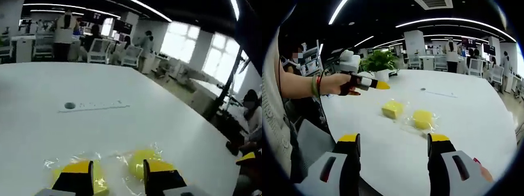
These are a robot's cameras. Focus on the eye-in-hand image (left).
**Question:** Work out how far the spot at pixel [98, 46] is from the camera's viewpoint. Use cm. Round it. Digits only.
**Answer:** 238

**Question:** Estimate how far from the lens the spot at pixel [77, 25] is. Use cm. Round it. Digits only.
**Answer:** 216

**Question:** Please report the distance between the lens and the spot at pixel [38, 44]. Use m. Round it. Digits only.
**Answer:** 2.03

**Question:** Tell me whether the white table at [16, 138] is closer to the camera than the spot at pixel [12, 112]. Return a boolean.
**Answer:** True

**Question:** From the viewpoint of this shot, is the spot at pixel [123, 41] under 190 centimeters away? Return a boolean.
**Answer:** False

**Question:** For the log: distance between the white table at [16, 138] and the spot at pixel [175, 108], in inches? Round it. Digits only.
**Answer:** 28

